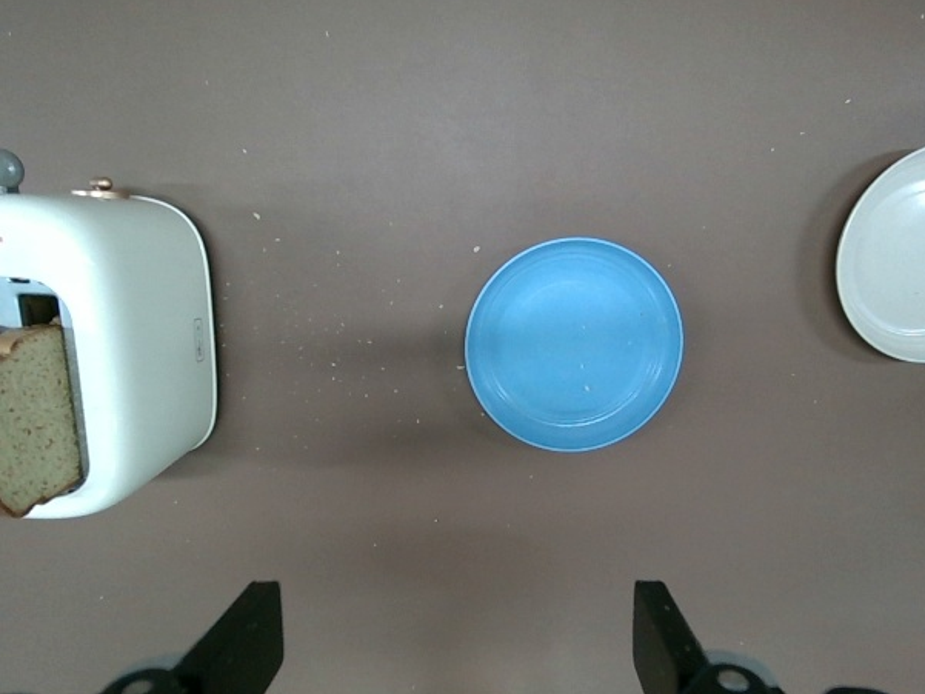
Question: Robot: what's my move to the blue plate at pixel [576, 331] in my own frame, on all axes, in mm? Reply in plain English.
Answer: About 83 mm to the right, 61 mm up and 401 mm forward.

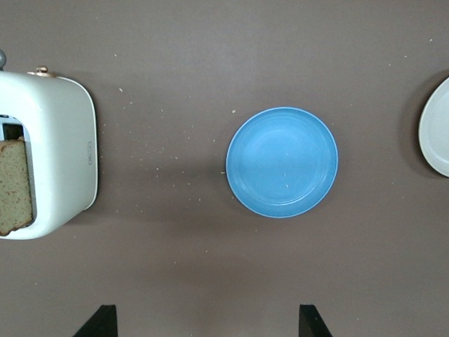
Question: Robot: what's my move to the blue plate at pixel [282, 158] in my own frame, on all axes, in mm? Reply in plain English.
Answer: About 107 mm to the right, 92 mm up and 408 mm forward.

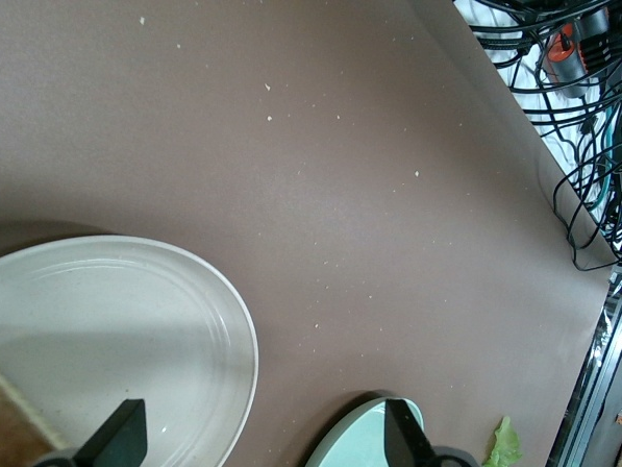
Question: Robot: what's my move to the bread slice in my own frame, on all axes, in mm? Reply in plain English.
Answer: About 111 mm to the left, 14 mm down and 2 mm forward.

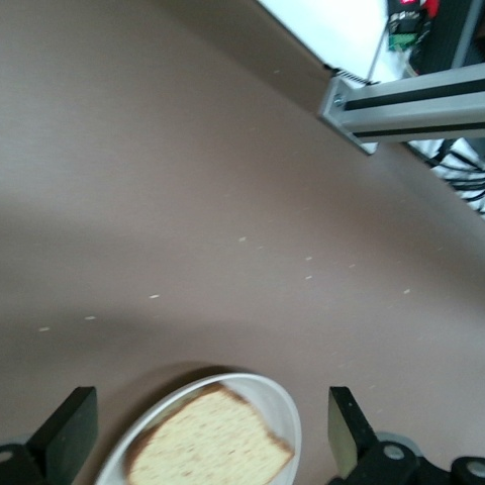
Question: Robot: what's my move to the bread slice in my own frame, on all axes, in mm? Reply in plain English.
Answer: About 12 mm to the left, 122 mm down and 167 mm forward.

